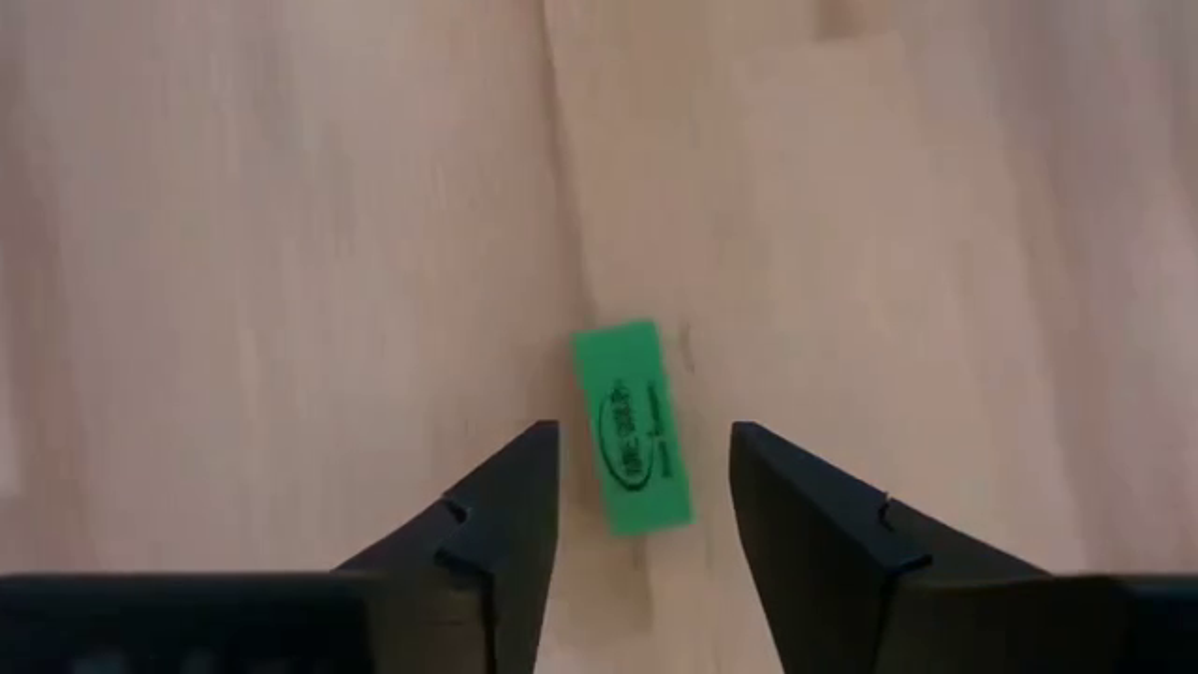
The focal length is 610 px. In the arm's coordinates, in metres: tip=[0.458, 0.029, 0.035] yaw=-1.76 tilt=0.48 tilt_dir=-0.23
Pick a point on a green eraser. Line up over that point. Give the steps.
Green eraser: pixel (629, 425)
Going straight down, the gripper lands at: (640, 439)
Gap right in the image ≈ -0.003 m
Gap up in the image ≈ 0.003 m
Image right, in the arm's axes = (cos(yaw), sin(yaw)) = (cos(-1.76), sin(-1.76)) = (-0.188, -0.982)
Image up, in the arm's axes = (-sin(yaw), cos(yaw)) = (0.982, -0.188)
Move = gap right × image right + gap up × image up = -0.003 × (-0.188, -0.982) + 0.003 × (0.982, -0.188) = (0.004, 0.002) m
Target = tip + move = (0.458, 0.029) + (0.004, 0.002) = (0.462, 0.031) m
Distance to move = √(0.004² + 0.002²) = 0.004 m
Lined up before moving (within 0.02 m)? 0.004 < 0.02, so yes
